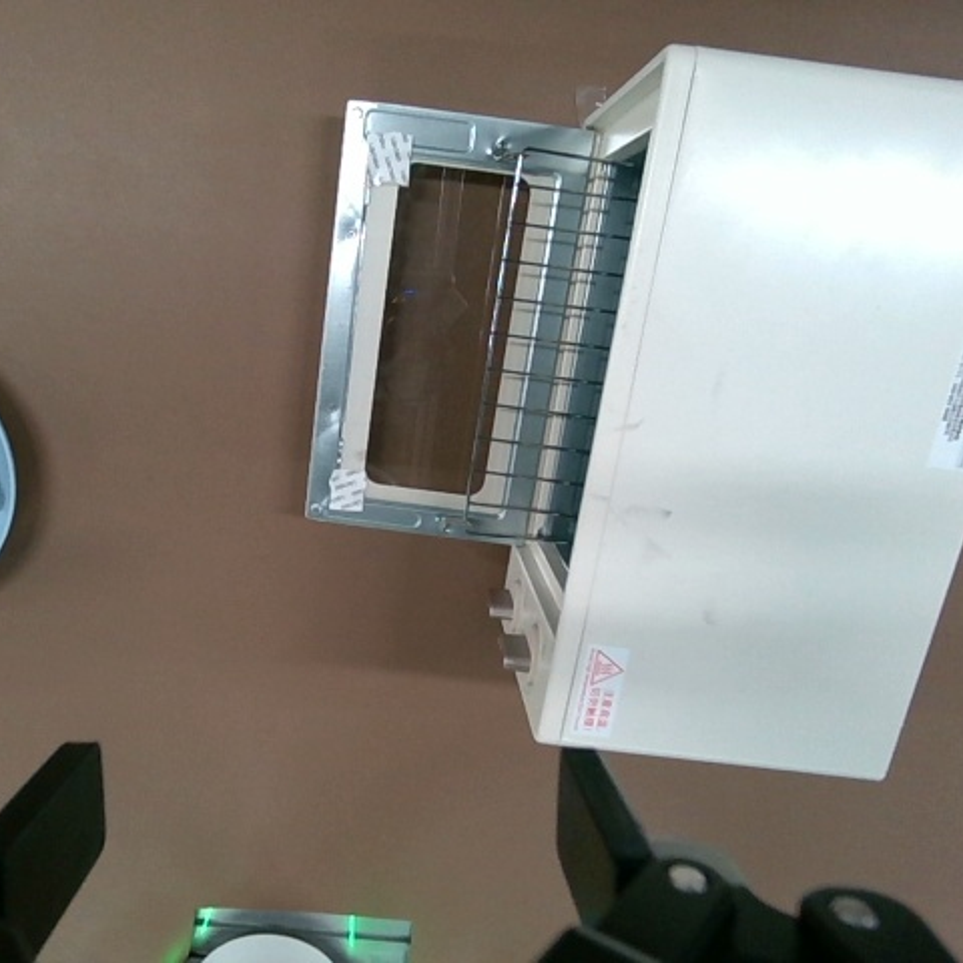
Q1. Along the gripper's axis, how far is the oven near (787, 402) ahead of the jaws?
A1. around 231 mm

Q2. Left or right: which way must the jaws travel to line up with the oven near (787, 402)?
A2. right

